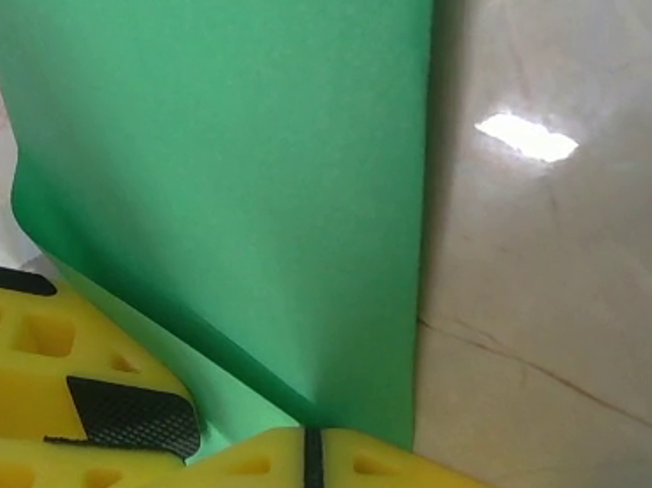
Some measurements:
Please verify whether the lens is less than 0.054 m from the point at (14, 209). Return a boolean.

False

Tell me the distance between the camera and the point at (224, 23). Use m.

0.065 m.

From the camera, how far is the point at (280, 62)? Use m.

0.062 m.

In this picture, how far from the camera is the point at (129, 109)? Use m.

0.087 m.

